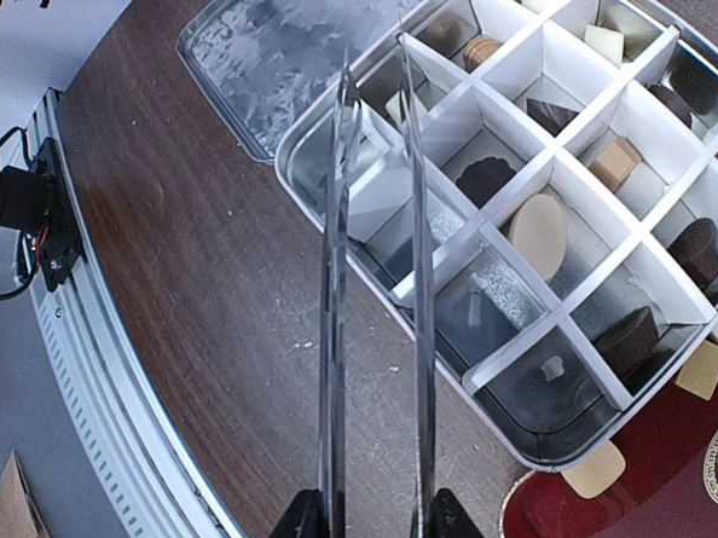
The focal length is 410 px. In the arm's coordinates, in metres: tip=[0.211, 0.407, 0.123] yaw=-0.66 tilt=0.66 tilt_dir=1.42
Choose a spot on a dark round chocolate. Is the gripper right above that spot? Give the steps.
Dark round chocolate: at (694, 250)
Going straight down, the gripper lands at: (452, 426)
Error right in the image: about 0.115 m
Error up in the image: about 0.072 m
Image right, in the arm's axes = (cos(yaw), sin(yaw)) = (cos(-0.66), sin(-0.66)) = (0.790, -0.613)
Image up, in the arm's axes = (-sin(yaw), cos(yaw)) = (0.613, 0.790)
Move = error right * image right + error up * image up = 0.115 * (0.790, -0.613) + 0.072 * (0.613, 0.790) = (0.135, -0.014) m
Target = tip + move = (0.211, 0.407) + (0.135, -0.014) = (0.346, 0.393) m
Length of the move = sqrt(0.135^2 + (-0.014)^2) = 0.136 m
Lined up (within 0.02 m)? 0.136 >= 0.02, so no
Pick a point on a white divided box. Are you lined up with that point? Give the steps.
White divided box: at (536, 383)
Going straight down, the gripper lands at: (452, 426)
Error right in the image: about 0.042 m
Error up in the image: about 0.020 m
Image right, in the arm's axes = (cos(yaw), sin(yaw)) = (cos(-0.66), sin(-0.66)) = (0.790, -0.613)
Image up, in the arm's axes = (-sin(yaw), cos(yaw)) = (0.613, 0.790)
Move = error right * image right + error up * image up = 0.042 * (0.790, -0.613) + 0.020 * (0.613, 0.790) = (0.045, -0.010) m
Target = tip + move = (0.211, 0.407) + (0.045, -0.010) = (0.256, 0.397) m
Length of the move = sqrt(0.045^2 + (-0.010)^2) = 0.046 m
Lined up (within 0.02 m)? 0.046 >= 0.02, so no
